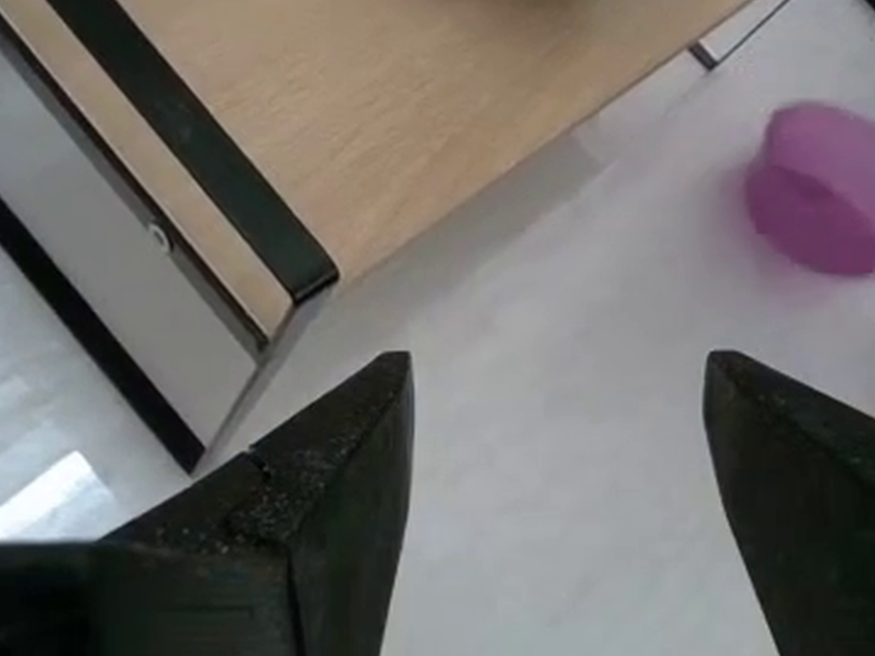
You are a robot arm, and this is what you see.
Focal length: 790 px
What's the camera depth reading for the purple bowl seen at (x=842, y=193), in centimeters? Leave out the unit.
47.1
How far must I translate sideways so my jaws align with the purple bowl, in centimeters? Leave out the unit. Use signs: + is right.
20.0
